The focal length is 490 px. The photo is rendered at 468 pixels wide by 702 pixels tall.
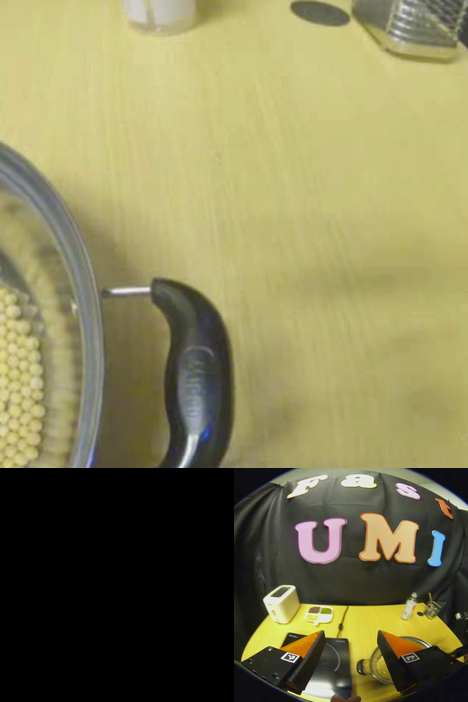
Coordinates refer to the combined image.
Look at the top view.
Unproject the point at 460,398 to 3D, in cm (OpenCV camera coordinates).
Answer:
(12.4, 8.9, 21.9)

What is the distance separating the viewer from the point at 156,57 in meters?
0.37

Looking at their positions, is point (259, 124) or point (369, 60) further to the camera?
point (369, 60)

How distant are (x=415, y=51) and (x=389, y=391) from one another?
32.2 cm

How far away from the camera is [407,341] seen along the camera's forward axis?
236 millimetres

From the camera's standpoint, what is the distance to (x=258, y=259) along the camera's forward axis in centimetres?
25.8

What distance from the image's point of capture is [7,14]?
422 millimetres

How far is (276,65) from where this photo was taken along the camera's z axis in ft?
1.20

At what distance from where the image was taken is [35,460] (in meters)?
0.17

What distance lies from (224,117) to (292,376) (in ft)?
0.65

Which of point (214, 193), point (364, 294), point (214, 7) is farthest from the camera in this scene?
point (214, 7)

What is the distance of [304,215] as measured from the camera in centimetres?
27.8

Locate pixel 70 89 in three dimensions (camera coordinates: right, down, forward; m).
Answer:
(-0.117, -0.129, 0.339)

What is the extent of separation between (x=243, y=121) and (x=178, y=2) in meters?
0.15

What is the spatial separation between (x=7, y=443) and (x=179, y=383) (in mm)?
113

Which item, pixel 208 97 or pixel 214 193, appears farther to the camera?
pixel 208 97

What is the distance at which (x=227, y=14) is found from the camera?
414 mm
